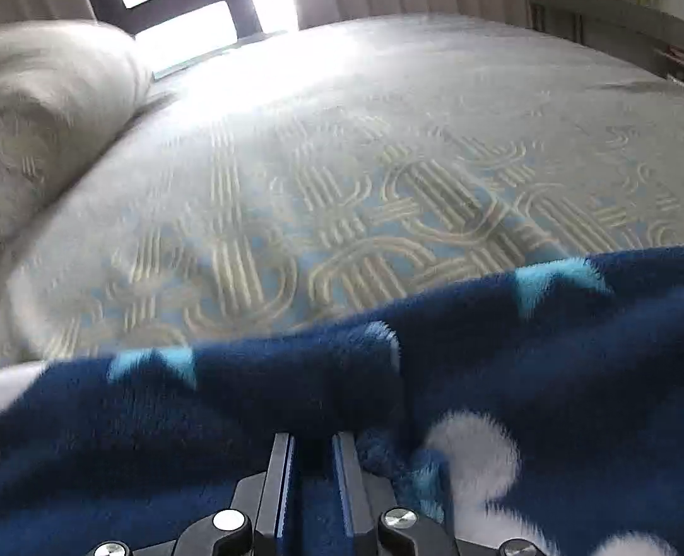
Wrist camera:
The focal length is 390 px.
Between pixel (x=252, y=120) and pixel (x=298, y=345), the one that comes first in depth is pixel (x=298, y=345).
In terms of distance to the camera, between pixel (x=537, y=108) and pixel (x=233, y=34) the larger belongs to pixel (x=233, y=34).
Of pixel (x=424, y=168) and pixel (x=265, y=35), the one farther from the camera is pixel (x=265, y=35).
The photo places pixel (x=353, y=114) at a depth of 15.9 inches.
